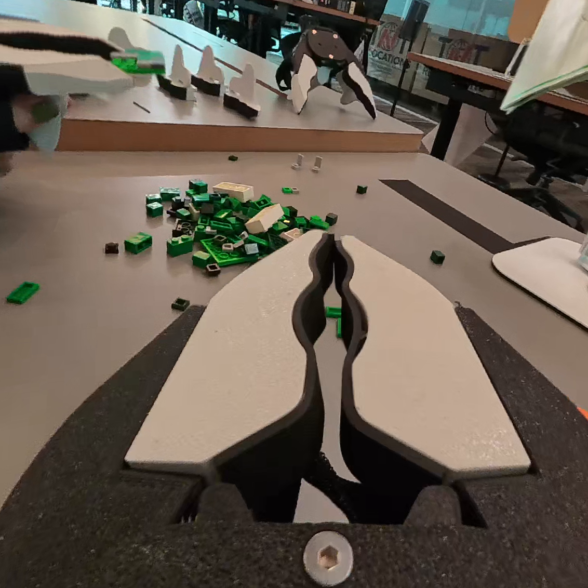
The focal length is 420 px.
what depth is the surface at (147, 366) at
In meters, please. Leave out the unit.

0.084

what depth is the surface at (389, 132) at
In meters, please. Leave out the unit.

0.607

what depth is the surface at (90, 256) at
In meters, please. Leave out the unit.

0.287

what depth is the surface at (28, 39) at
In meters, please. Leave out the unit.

0.264

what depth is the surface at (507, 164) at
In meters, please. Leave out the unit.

3.340

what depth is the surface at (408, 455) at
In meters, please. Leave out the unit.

0.065

